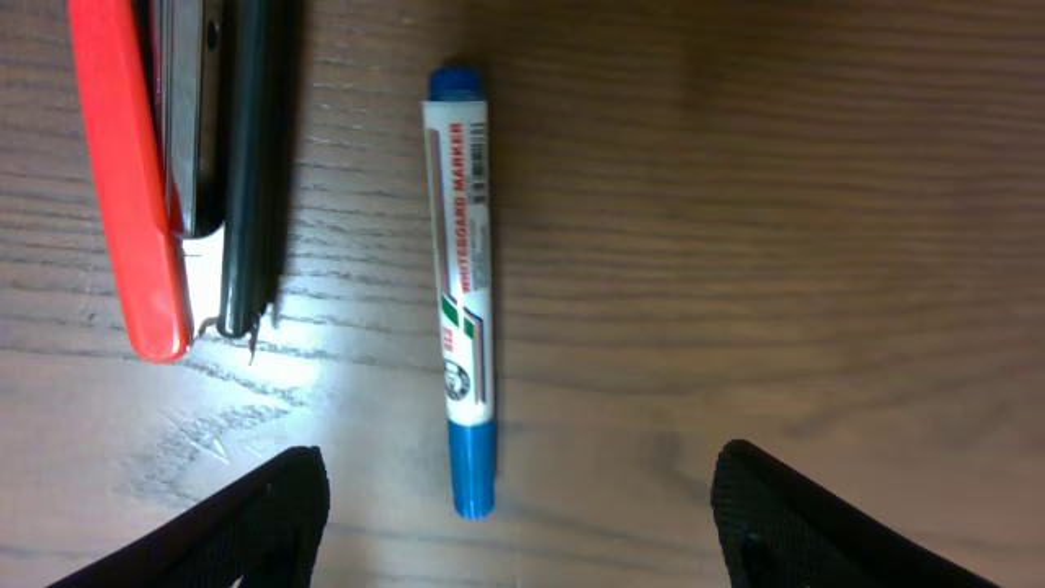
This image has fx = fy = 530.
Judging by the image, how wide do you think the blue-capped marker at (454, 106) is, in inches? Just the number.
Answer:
0.6
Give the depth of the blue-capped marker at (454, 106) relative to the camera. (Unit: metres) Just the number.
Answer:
0.127
